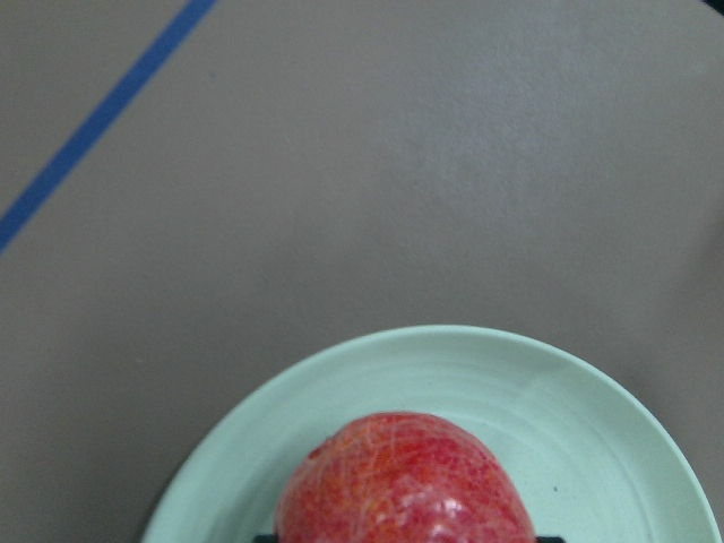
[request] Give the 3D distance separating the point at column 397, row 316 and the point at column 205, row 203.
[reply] 95 mm
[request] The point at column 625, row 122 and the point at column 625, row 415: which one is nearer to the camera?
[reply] the point at column 625, row 415
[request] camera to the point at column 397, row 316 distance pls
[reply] 225 mm
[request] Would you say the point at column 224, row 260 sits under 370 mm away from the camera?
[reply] yes
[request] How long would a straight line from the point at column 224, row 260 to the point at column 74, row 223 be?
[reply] 64 mm
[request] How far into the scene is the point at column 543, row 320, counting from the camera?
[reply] 233 mm
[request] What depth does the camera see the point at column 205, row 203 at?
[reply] 222 mm
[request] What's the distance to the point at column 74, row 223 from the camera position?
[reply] 217 mm
